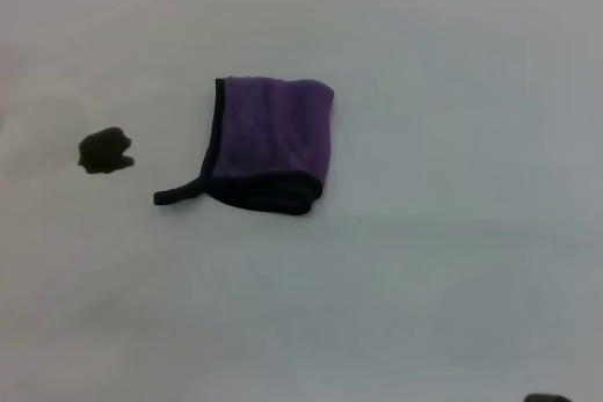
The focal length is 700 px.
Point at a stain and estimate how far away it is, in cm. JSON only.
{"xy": [104, 151], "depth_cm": 58.7}
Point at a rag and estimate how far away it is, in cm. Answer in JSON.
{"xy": [268, 144], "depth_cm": 56.0}
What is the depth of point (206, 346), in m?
0.499
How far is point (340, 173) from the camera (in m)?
0.573
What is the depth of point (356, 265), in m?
0.530
